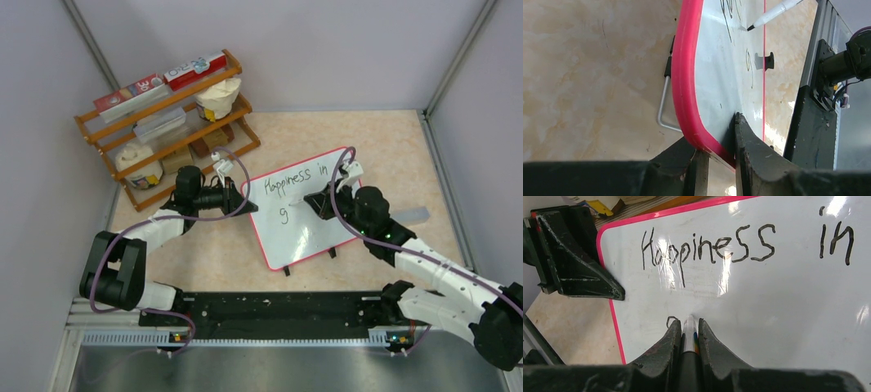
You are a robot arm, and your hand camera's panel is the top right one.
How far apart are the jaw tips and the marker @ [789, 2]? In centimetres, please.
12cm

